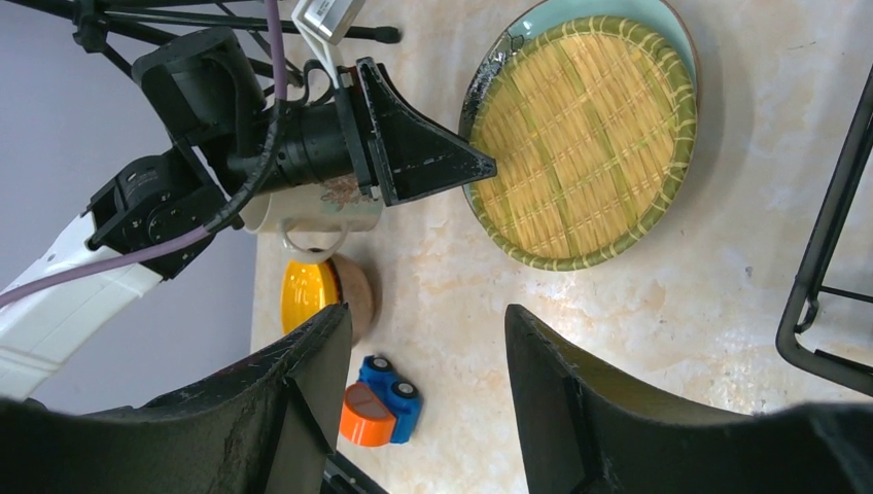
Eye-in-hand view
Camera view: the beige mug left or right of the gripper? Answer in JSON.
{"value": "left"}
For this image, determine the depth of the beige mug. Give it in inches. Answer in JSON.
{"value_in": 18.5}
